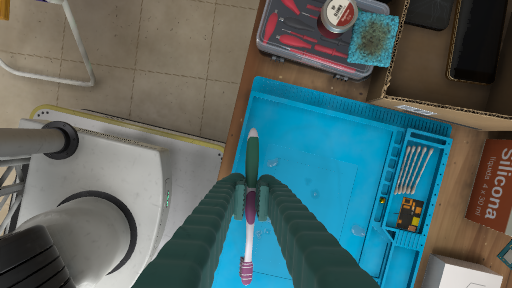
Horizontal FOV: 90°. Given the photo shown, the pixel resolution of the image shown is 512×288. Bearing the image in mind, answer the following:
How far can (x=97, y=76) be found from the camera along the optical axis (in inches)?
42.94

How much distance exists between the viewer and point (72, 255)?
472 millimetres

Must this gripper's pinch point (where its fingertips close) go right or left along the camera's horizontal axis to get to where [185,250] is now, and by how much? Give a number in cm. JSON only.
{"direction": "left", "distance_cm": 2.6}

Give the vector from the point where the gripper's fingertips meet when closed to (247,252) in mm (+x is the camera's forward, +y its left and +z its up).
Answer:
(2, 4, -67)

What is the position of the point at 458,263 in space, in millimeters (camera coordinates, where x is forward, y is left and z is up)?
(371, -291, -172)

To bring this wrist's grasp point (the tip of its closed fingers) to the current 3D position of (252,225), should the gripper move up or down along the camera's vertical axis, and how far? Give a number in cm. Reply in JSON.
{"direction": "down", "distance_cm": 3.5}

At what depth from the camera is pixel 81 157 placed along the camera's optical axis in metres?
0.60

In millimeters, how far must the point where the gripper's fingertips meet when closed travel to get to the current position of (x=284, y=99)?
148

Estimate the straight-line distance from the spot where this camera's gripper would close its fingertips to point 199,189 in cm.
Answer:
58.2

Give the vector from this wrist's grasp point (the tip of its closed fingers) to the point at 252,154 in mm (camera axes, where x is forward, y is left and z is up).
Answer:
(1, -2, 47)

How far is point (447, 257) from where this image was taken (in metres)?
0.39

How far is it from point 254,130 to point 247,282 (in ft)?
0.59

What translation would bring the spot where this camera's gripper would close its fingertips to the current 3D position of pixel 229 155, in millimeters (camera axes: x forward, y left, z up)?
(76, 33, 43)

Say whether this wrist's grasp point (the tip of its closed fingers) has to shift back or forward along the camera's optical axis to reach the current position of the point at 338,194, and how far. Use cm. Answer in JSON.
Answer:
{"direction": "forward", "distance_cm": 8.1}

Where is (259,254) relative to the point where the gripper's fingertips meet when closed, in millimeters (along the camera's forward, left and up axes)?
(80, -11, -103)

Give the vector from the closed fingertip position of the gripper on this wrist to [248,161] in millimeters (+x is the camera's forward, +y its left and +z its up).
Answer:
(1, 3, 39)

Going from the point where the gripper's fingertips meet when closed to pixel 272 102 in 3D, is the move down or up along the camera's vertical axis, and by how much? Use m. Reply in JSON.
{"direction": "up", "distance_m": 0.119}

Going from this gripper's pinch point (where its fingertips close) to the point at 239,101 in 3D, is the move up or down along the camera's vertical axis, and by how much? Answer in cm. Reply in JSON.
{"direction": "up", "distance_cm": 12.0}
